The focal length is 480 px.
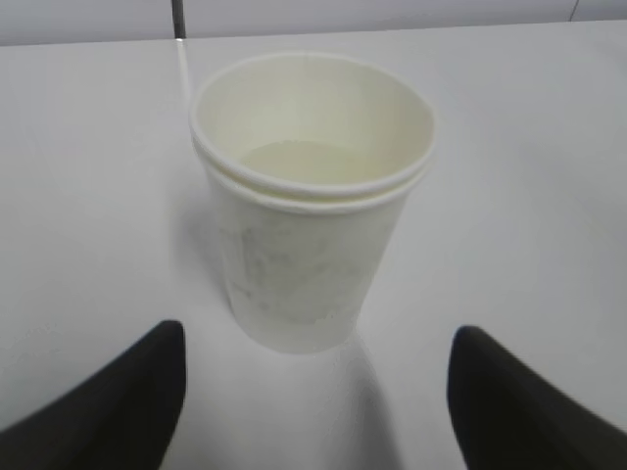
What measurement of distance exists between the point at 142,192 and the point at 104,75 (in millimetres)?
121

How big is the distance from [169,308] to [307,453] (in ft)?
0.231

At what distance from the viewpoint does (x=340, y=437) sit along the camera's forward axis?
0.482ft

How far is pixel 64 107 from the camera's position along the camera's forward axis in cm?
27.0

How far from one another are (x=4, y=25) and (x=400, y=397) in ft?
1.133

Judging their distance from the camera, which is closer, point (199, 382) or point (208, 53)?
point (199, 382)

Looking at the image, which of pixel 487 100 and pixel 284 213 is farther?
pixel 487 100

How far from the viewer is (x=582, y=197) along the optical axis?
25.4cm

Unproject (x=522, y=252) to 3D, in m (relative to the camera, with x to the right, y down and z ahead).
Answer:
(0.094, 0.015, 0.218)

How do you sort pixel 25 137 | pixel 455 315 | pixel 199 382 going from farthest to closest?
pixel 25 137 → pixel 455 315 → pixel 199 382

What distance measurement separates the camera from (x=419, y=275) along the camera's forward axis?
20.0 cm

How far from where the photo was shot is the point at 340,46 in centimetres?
37.3

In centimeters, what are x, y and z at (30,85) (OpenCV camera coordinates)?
(-16.5, -7.8, 28.3)

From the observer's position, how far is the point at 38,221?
0.202 metres

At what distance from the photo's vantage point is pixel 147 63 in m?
0.320

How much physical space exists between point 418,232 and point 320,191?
0.395ft

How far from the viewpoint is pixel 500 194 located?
24.9 cm

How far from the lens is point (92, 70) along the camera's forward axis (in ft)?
1.002

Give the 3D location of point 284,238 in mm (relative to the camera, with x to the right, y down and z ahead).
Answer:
(-7, 5, 123)

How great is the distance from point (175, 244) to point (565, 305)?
0.527 ft

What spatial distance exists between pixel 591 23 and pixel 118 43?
1.435 ft

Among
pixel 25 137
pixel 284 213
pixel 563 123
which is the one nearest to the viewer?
pixel 284 213

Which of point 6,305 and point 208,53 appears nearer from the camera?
point 6,305
